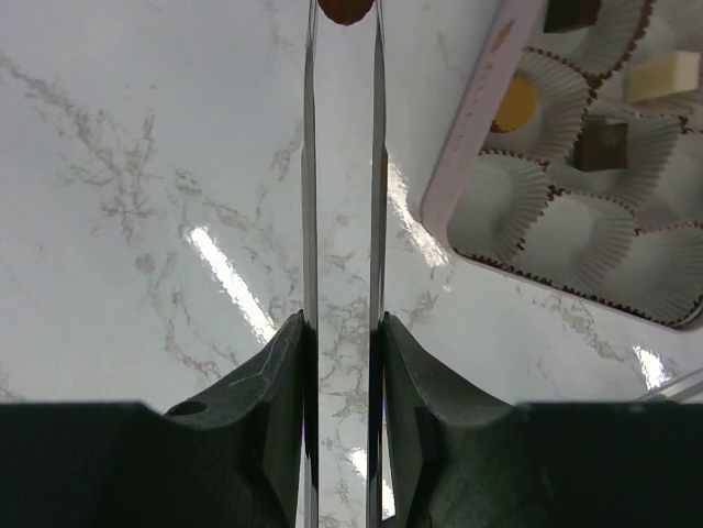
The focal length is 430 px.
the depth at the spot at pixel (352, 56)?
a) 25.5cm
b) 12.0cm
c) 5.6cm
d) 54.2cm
a
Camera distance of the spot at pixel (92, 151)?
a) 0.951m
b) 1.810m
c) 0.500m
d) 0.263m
d
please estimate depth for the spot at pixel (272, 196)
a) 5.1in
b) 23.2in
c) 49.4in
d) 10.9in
d
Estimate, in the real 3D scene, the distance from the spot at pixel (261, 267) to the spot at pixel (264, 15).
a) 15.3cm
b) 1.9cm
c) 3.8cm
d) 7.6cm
a
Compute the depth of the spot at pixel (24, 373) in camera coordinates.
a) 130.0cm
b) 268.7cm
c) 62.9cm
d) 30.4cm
d
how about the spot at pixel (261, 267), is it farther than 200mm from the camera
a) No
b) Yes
b
